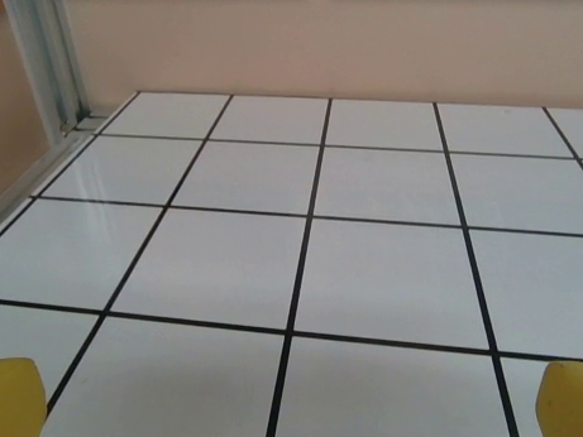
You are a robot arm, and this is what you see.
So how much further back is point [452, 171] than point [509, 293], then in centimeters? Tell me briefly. The gap is 10.5 cm.
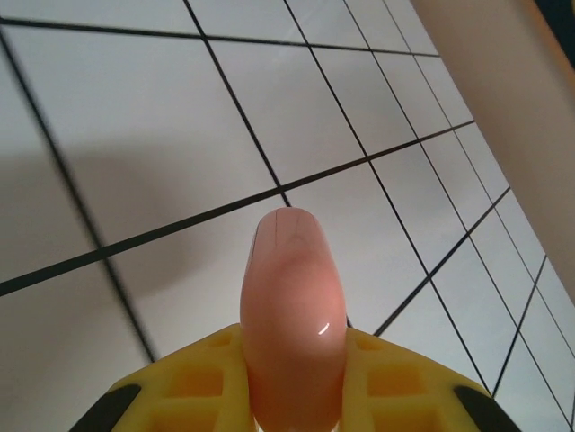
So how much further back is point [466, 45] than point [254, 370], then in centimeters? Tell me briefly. The gap is 44.0 cm.
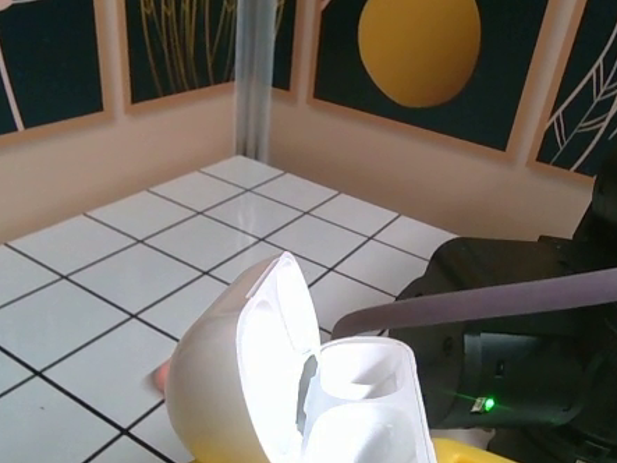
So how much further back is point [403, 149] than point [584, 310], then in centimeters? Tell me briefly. The gap is 63.6 cm.
